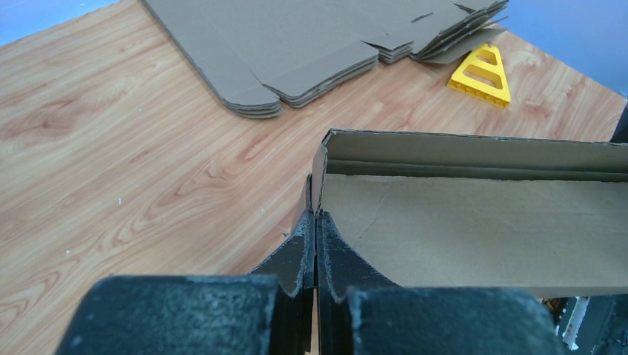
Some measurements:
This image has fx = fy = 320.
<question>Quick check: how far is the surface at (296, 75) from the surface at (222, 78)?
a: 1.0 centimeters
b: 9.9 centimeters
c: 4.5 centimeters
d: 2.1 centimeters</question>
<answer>b: 9.9 centimeters</answer>
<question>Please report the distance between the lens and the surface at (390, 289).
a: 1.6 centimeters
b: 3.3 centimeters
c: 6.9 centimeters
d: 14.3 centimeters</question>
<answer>b: 3.3 centimeters</answer>
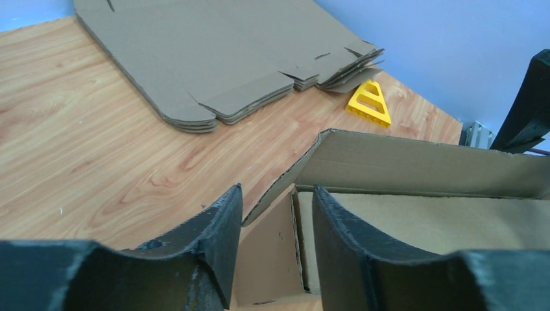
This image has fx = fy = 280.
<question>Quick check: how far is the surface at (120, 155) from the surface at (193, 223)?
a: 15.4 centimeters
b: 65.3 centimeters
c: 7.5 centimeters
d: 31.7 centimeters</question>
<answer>d: 31.7 centimeters</answer>
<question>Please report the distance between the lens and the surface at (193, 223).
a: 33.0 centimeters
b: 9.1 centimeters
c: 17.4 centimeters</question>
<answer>b: 9.1 centimeters</answer>
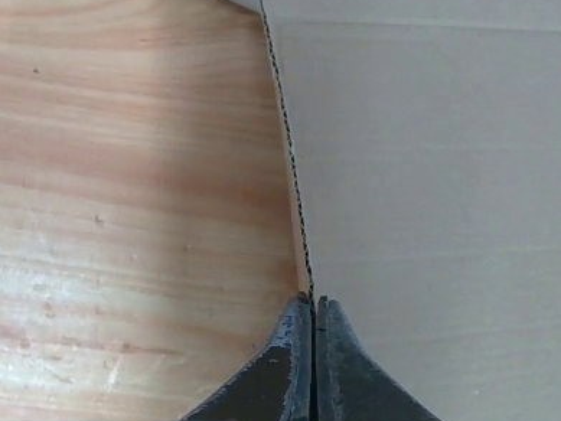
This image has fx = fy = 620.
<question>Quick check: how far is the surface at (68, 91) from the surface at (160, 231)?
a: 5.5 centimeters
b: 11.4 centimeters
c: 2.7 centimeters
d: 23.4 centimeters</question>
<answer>a: 5.5 centimeters</answer>
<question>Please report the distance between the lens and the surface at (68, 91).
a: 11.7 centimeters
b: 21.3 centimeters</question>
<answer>b: 21.3 centimeters</answer>
